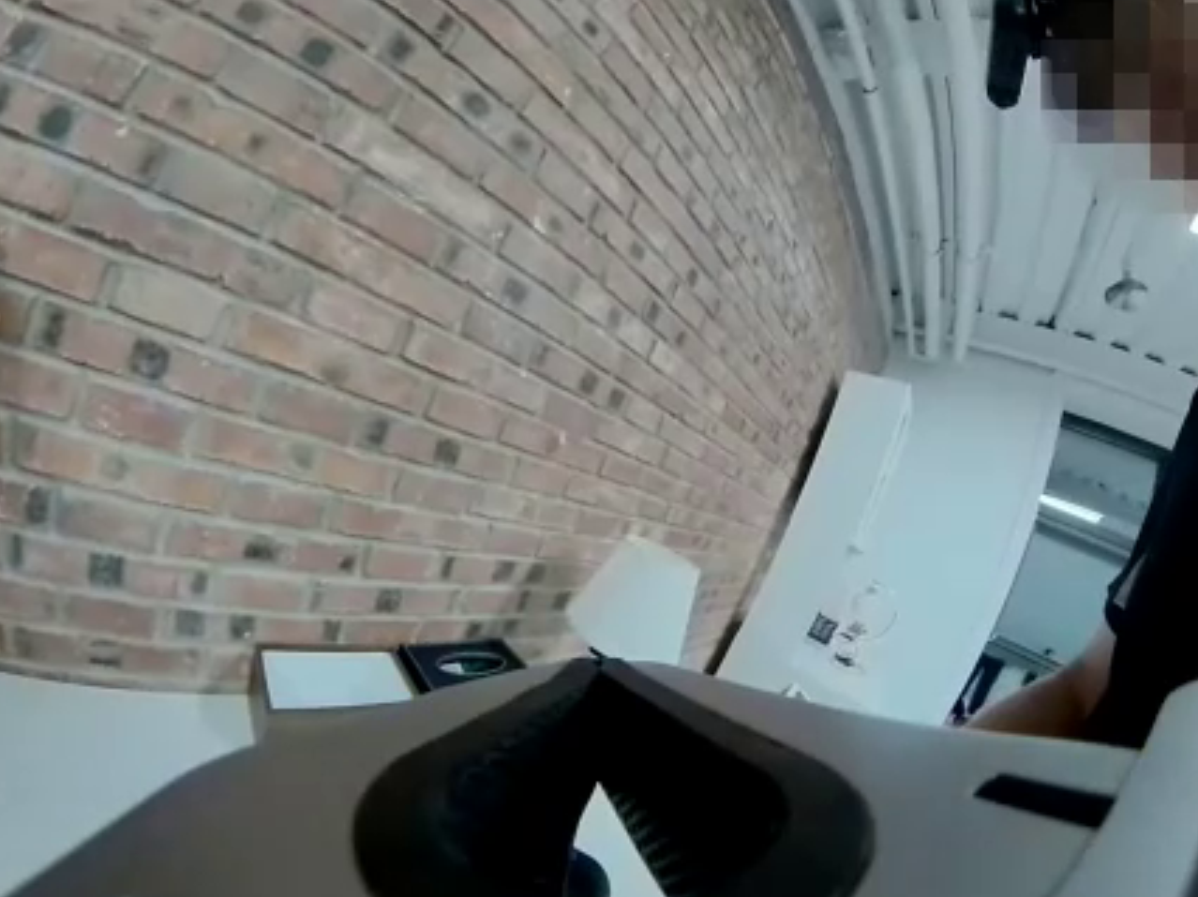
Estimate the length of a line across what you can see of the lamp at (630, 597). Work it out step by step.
Physical size: about 19.0 cm
Opposite edges: (582, 588), (690, 609)
Apparent size = sqrt((690 - 582)^2 + (609 - 588)^2) = 110 px
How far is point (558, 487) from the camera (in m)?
0.74
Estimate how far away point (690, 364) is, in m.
0.91
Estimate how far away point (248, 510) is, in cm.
40.3
